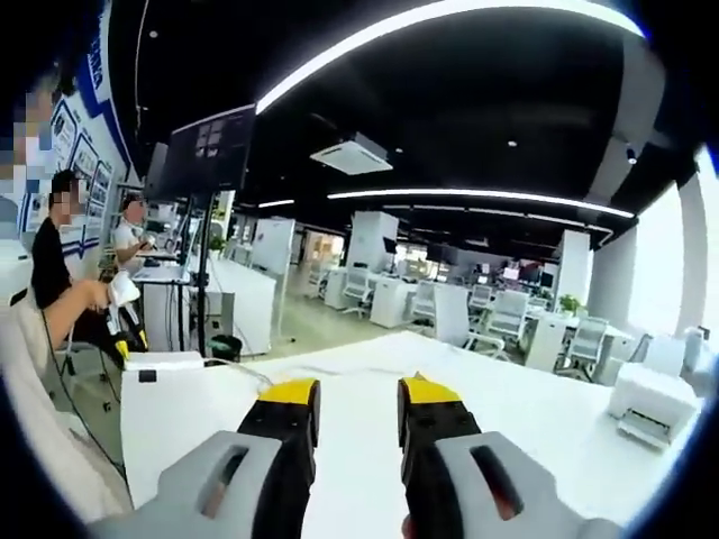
**depth of point 385,100**
2.03 meters

**depth of point 229,390**
0.42 meters

**depth of point 428,121**
2.25 meters

